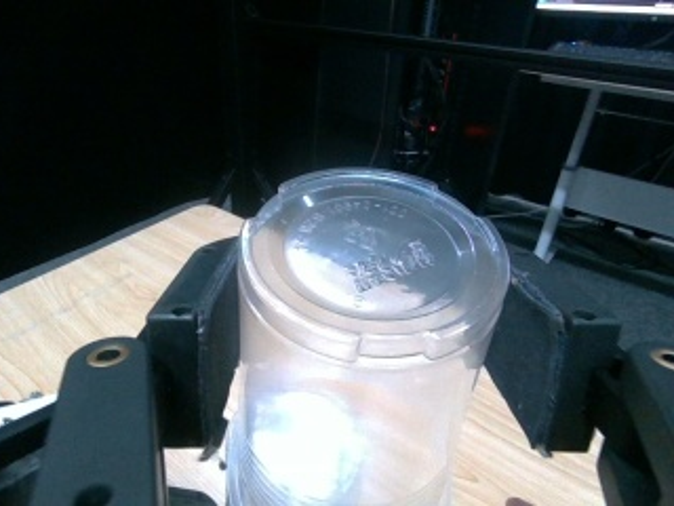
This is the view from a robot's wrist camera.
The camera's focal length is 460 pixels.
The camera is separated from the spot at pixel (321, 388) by 7.9 cm.
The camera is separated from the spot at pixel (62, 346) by 43.5 cm.
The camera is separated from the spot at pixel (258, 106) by 154.8 cm.
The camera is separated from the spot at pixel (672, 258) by 182.6 cm.
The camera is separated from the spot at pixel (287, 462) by 9.0 cm.
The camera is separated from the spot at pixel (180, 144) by 129.3 cm.
